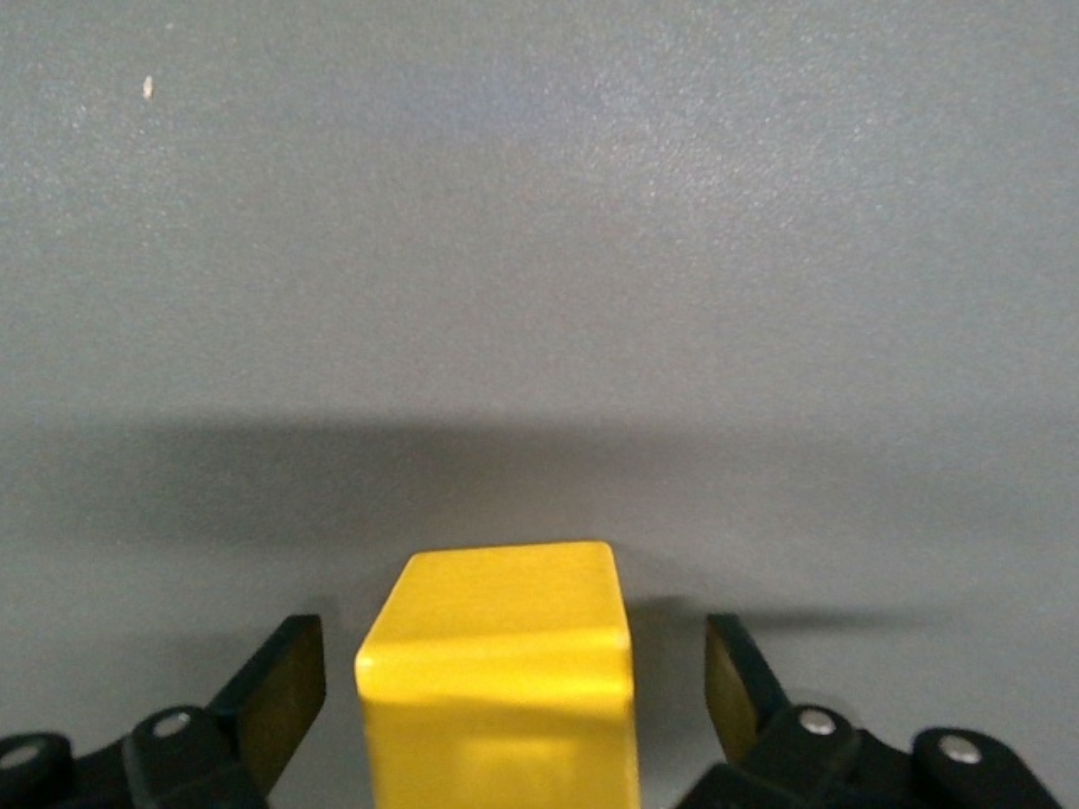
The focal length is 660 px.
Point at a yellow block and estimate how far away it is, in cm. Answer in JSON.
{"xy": [496, 661], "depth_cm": 11.0}
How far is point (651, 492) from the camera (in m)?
0.156
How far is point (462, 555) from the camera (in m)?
0.153
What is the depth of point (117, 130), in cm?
14.3
